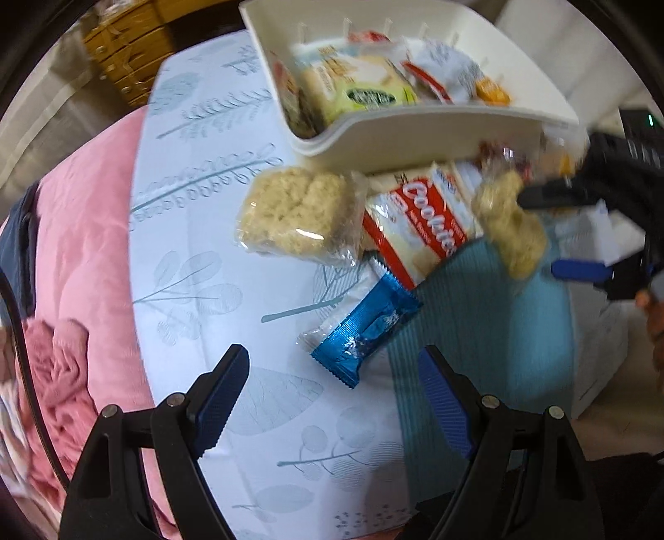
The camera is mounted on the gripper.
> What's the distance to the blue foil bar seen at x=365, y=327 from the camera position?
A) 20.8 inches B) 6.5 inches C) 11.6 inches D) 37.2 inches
B
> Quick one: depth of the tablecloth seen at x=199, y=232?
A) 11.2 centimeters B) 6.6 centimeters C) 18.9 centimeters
C
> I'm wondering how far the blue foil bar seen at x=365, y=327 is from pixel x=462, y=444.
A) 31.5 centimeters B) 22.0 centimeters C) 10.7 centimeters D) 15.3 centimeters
C
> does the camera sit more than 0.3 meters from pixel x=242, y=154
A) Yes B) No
B
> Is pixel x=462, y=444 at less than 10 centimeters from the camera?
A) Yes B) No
A
